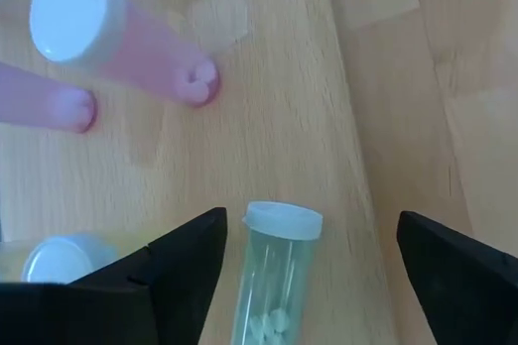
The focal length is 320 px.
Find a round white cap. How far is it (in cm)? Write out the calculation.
Pixel: (68, 256)
Edge pixels: (25, 264), (117, 253)
Span in pixels = √((117 − 25)² + (264 − 253)²) = 93 px
Actual span ≈ 2.5 cm
Distance from the camera = focal length × actual span / span in pixels = 320 × 2.5 / 93 = 8.6 cm
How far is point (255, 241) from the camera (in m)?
0.126
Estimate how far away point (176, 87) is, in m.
0.124
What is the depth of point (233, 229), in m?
0.133
